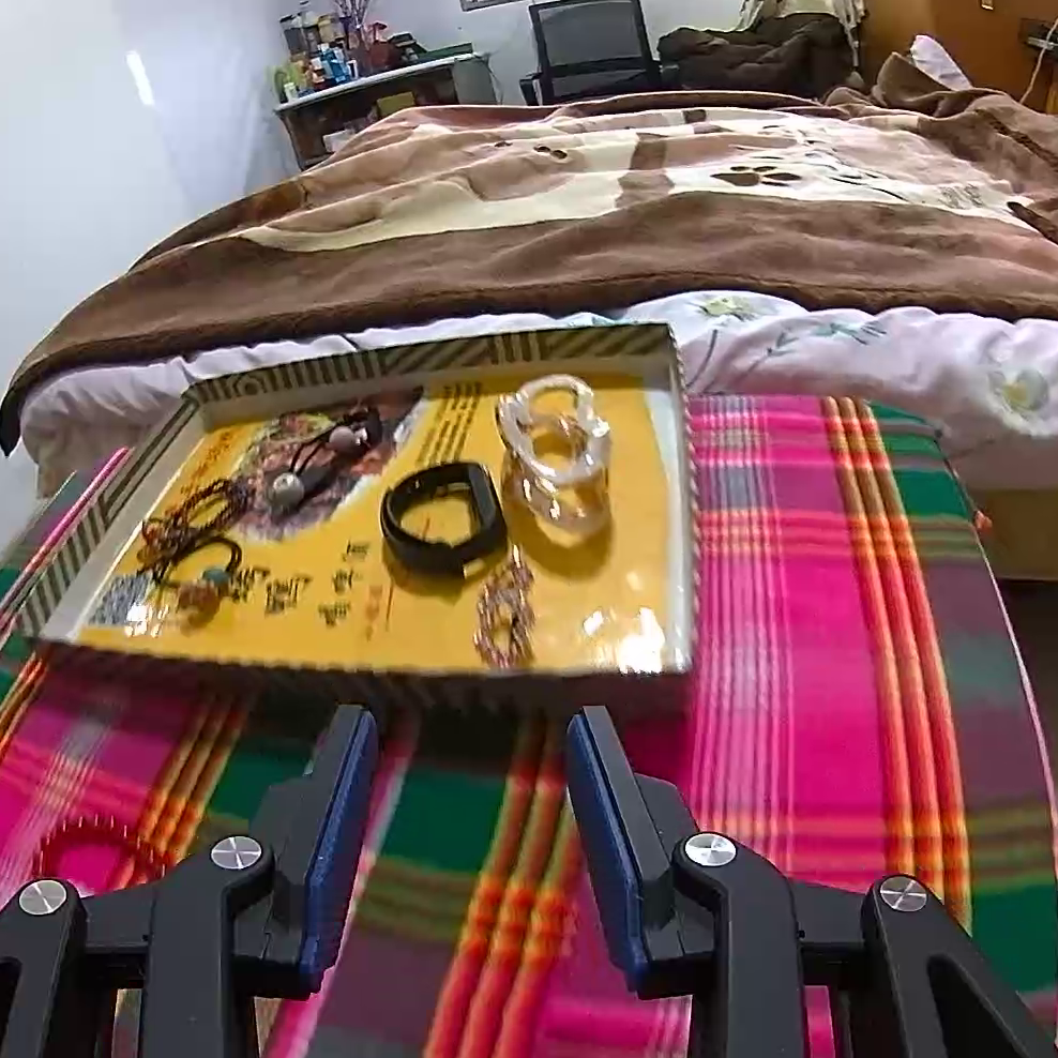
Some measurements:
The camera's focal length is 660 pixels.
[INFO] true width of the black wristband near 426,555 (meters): 0.05
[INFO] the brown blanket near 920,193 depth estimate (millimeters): 690
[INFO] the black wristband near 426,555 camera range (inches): 11
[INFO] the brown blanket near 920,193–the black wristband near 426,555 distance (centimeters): 97
